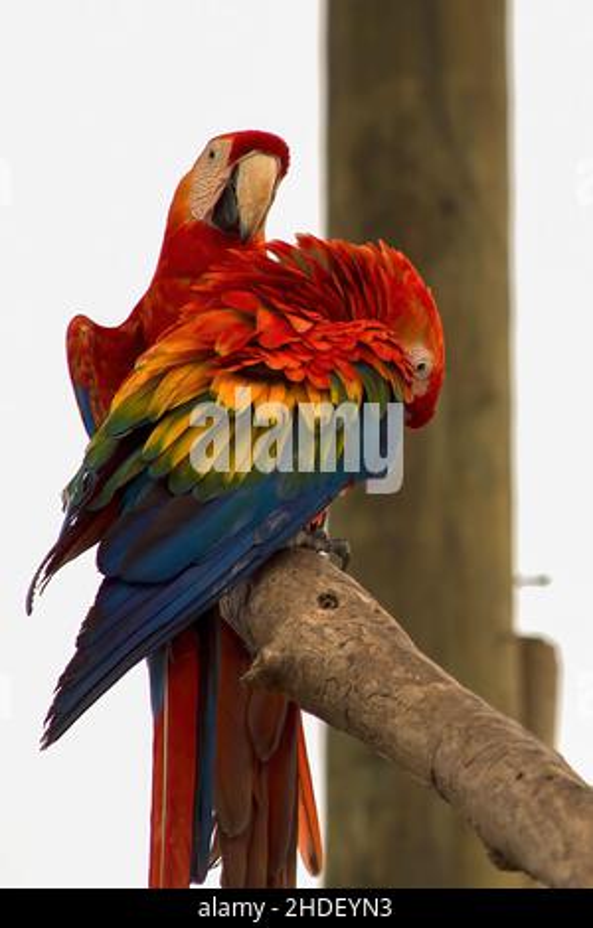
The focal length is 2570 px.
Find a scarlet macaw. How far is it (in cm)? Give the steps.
Location: (115, 350)
Opposite edges: (151, 877), (216, 137)
Size in the image = sqrt((216 - 151)**2 + (877 - 137)**2) = 743 px
True size ~ 70.0 cm
Distance = focal length * true size / size in the image = 2570 * 70.0 / 743 = 242.1 cm
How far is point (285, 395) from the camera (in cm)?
214.4
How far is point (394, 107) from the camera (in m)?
3.221
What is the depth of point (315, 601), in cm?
200.4
